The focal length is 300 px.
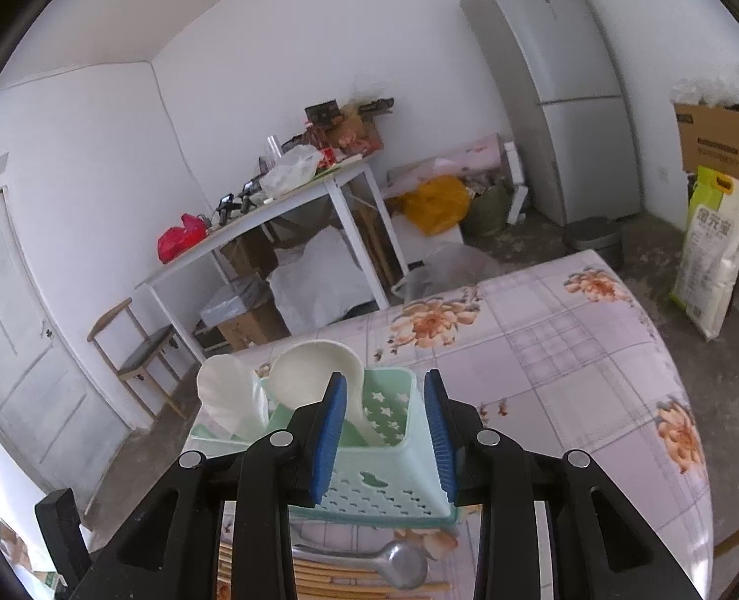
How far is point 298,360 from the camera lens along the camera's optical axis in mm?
164

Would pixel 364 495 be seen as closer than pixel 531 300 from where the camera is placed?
Yes

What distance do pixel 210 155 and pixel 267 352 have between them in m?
2.31

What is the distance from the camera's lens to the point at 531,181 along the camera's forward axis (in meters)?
1.65

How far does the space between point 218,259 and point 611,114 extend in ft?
8.24

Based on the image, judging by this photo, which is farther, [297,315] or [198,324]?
[198,324]

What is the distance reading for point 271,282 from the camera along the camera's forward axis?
1.41m

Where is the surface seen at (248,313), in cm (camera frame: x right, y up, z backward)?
(-58.1, -5.9, -137.4)

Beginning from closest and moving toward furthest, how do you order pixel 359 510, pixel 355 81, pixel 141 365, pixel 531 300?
1. pixel 359 510
2. pixel 531 300
3. pixel 141 365
4. pixel 355 81

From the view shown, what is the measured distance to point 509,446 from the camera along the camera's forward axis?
0.07m

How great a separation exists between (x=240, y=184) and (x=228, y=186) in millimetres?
134

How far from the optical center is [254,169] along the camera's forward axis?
208.4 centimetres

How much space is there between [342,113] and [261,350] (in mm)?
1605

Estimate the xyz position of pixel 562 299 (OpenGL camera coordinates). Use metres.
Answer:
(0.267, 0.002, -0.361)

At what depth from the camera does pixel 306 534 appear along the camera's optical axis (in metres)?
0.22

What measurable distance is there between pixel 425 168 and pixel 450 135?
1.147 feet

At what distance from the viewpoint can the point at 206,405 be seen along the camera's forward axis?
0.23 metres

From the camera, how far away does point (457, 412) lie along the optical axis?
0.290ft

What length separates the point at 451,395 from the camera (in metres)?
0.31

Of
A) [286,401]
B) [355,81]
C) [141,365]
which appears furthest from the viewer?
[355,81]

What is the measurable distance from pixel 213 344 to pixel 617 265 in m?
2.39

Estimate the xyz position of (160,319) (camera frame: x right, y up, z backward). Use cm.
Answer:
(-146.2, -12.4, -174.7)

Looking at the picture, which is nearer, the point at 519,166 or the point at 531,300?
the point at 531,300
